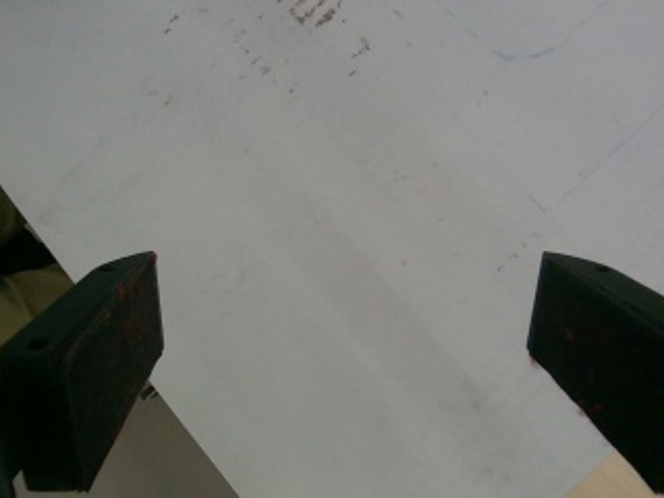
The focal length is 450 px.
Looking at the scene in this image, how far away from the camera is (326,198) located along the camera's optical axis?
0.279m

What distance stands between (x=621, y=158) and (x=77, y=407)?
306 mm

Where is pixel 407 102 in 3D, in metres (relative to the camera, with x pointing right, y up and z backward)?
(0.047, 0.091, -0.285)

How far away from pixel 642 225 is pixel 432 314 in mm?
130

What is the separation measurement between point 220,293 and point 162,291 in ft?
0.124

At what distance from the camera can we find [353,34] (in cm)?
29.2

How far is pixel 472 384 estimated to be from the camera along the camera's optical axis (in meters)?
0.262

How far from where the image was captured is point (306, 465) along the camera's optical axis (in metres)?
0.259

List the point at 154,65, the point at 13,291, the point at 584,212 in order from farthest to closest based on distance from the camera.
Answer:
the point at 13,291, the point at 154,65, the point at 584,212

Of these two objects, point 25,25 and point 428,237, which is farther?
point 25,25

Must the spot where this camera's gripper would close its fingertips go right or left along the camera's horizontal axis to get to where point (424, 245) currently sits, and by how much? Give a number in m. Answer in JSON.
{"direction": "right", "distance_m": 0.053}

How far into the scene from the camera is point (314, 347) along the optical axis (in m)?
0.267

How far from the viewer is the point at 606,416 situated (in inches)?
3.28

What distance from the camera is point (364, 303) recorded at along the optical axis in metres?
0.270

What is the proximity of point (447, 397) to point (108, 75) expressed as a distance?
298 mm

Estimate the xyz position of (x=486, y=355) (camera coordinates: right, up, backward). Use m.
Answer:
(0.088, -0.061, -0.264)

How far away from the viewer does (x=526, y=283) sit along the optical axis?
268mm

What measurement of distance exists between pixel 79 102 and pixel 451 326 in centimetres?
28.1

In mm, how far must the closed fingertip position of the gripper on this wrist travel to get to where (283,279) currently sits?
164

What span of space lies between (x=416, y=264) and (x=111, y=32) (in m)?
0.258

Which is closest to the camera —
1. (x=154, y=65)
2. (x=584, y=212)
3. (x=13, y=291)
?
(x=584, y=212)

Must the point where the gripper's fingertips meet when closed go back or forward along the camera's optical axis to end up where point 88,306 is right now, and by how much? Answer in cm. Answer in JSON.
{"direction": "back", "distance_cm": 4.1}

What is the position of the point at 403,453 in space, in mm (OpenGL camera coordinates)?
(40, -116, -258)

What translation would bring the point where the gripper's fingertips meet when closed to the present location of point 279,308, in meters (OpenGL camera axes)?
(-0.034, -0.027, -0.158)

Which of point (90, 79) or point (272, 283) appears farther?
point (90, 79)

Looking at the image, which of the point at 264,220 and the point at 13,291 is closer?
the point at 264,220

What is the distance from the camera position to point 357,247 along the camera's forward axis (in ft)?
0.900
